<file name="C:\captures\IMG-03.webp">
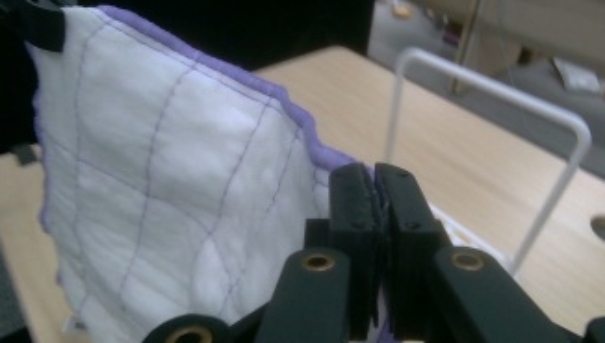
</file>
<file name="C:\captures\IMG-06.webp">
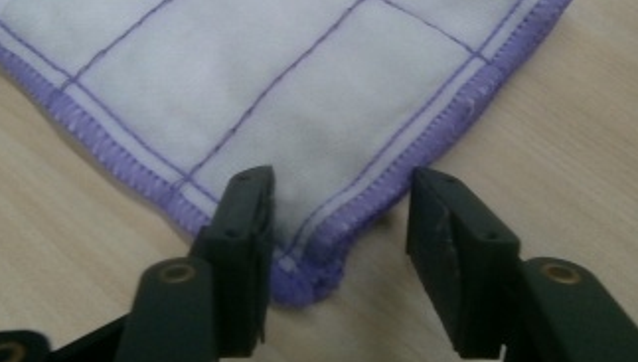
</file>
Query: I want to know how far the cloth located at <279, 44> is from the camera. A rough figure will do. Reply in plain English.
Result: The camera is 13 centimeters from the cloth located at <279, 44>.
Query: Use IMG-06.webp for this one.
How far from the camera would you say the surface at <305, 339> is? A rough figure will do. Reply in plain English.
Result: About 11 centimeters from the camera.
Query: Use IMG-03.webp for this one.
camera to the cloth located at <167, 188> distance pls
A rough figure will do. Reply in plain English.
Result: 20 centimeters or so.
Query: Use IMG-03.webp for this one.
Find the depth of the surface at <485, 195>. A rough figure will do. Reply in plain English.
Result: Estimated at 47 centimeters.
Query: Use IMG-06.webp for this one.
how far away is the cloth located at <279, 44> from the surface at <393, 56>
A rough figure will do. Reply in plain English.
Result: About 4 centimeters, straight-line.
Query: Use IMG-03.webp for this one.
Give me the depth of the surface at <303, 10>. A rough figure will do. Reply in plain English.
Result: 151 centimeters.
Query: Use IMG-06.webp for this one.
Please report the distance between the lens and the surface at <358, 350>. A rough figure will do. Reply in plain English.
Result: Roughly 11 centimeters from the viewpoint.
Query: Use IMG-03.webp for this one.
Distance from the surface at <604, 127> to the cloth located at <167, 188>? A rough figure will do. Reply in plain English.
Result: That's roughly 207 centimeters.
